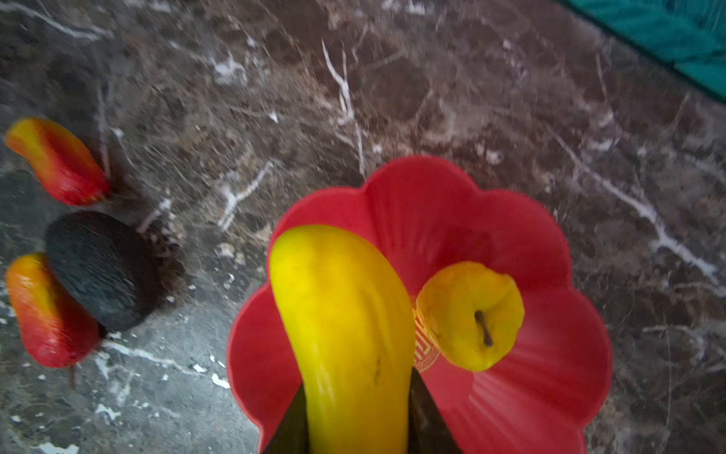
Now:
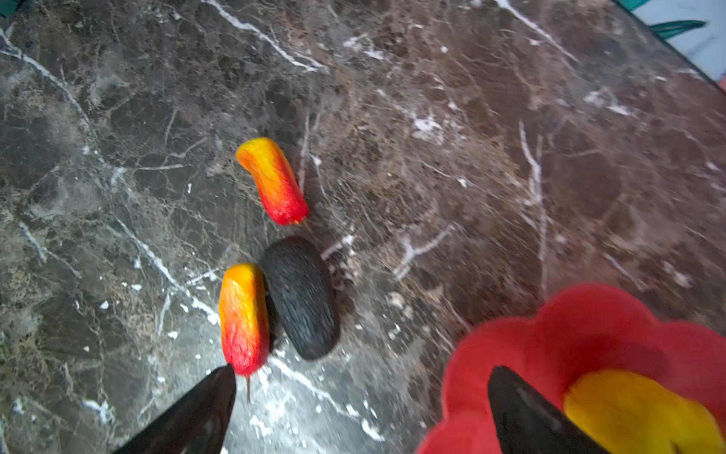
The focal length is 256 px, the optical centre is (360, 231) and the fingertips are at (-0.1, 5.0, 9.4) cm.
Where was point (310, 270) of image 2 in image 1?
[92, 238]
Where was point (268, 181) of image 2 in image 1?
[40, 161]
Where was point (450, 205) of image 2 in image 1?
[265, 143]
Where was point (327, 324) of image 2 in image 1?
[124, 287]
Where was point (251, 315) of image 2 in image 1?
[46, 302]
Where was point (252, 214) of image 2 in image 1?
[56, 204]
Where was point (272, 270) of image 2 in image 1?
[49, 249]
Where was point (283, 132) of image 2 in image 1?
[75, 112]
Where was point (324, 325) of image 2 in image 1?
[120, 290]
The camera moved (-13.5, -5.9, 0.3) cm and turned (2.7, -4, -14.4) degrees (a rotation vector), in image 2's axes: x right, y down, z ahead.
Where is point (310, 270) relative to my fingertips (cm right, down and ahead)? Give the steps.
In image 1: (92, 238)
Lens distortion: small
With the camera's turn undone = (92, 238) rotated by (-2.7, 4, 14.4) degrees = (132, 189)
Parallax in x = 132 - 310 = -178 px
Pixels from centre = 132 - 360 = -228 px
Depth = (focal length * move right - pixels from centre * move ahead) / parallax = (256 * (-13.5) - (-228) * 0.3) / (-178) = (-3456 - (-68.4)) / (-178) = -3387.6 / (-178) = 19.0 cm
Right of the camera ~ -3.7 cm
Down from the camera ~ 2.7 cm
Offset = (right, down, depth) - fingertips = (-3.7, 2.7, 19.0) - (-0.1, 5.0, 9.4) = (-3.6, -2.3, 9.6) cm
Would the fingertips close on that exact spot? no
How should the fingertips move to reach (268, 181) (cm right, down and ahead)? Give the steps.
In image 1: (40, 161)
Lens distortion: small
With the camera's turn undone = (40, 161) rotated by (-2.7, 4, 14.4) degrees = (110, 111)
Parallax in x = 110 - 268 = -158 px
Pixels from centre = 110 - 360 = -250 px
Depth = (focal length * move right - pixels from centre * move ahead) / parallax = (256 * (-13.5) - (-250) * 0.3) / (-158) = (-3456 - (-75)) / (-158) = -3381 / (-158) = 21.4 cm
Right of the camera ~ -7.7 cm
Down from the camera ~ -3.9 cm
Offset = (right, down, depth) - fingertips = (-7.7, -3.9, 21.4) - (-0.1, 5.0, 9.4) = (-7.6, -8.9, 12.0) cm
Would the fingertips close on that exact spot? no
